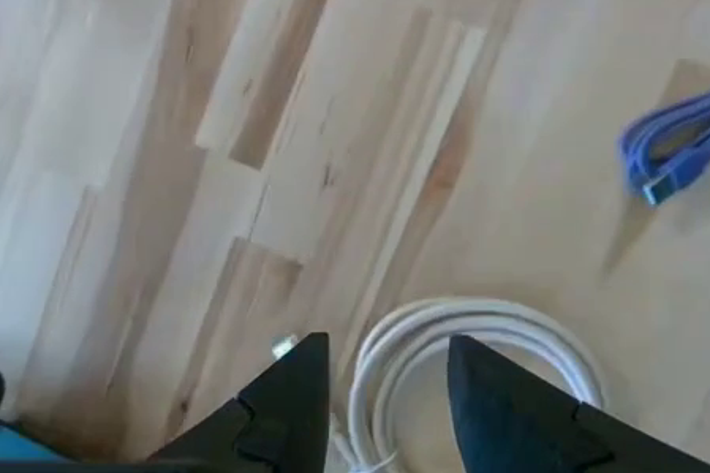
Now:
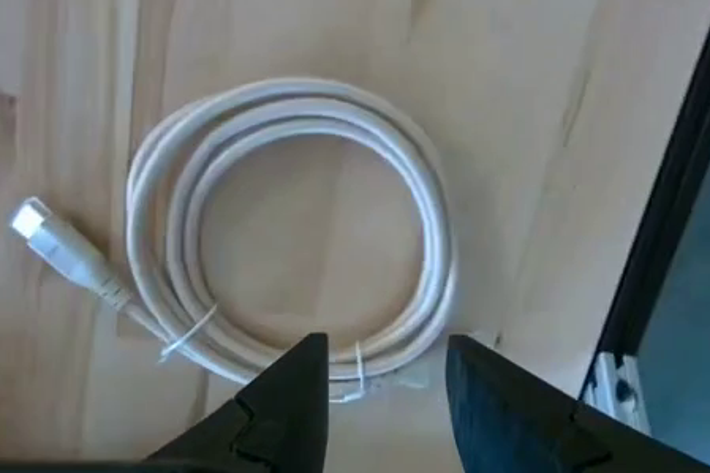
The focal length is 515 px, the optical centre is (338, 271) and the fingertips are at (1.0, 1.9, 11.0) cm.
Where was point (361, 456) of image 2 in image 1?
out of view
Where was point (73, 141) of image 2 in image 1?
[331, 304]
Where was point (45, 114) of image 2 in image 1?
[317, 282]
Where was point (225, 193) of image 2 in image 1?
[428, 369]
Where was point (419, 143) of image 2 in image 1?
[591, 366]
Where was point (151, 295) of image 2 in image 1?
[356, 431]
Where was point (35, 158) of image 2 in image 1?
[301, 308]
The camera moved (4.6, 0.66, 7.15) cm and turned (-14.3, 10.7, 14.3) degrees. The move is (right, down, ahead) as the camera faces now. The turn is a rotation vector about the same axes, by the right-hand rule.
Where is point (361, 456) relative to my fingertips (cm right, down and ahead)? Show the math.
In image 1: out of view, so can't triangulate
Estimated depth ≈ 26.0 cm
Right of the camera = (x - centre x) · depth / focal length = (361 - 338) · 26.0 / 515 = 1.2 cm
Down from the camera = (y - centre y) · depth / focal length = (456 - 271) · 26.0 / 515 = 9.3 cm
Offset = (right, down, depth) - fingertips = (1.2, 9.3, 26.0) - (1.0, 1.9, 11.0) = (0.2, 7.4, 15.0) cm
Between the fingers? no
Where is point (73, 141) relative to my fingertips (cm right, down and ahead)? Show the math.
In image 1: (331, 304)
Lens distortion: small
With the camera's turn undone = (331, 304) rotated by (14.3, -10.7, -14.3) degrees = (225, 188)
Parallax in x = 225 - 73 = 152 px
Pixels from centre = 225 - 338 = -113 px
Depth = (focal length · move right - pixels from centre · move ahead) / parallax = (515 · 4.6 - (-113) · 7.15) / 152 = (2369 - (-807.95)) / 152 = 3176.95 / 152 = 20.9 cm
Right of the camera = (x - centre x) · depth / focal length = (73 - 338) · 20.9 / 515 = -10.8 cm
Down from the camera = (y - centre y) · depth / focal length = (141 - 271) · 20.9 / 515 = -5.3 cm
Offset = (right, down, depth) - fingertips = (-10.8, -5.3, 20.9) - (1.0, 1.9, 11.0) = (-11.8, -7.2, 9.9) cm
Between the fingers? no
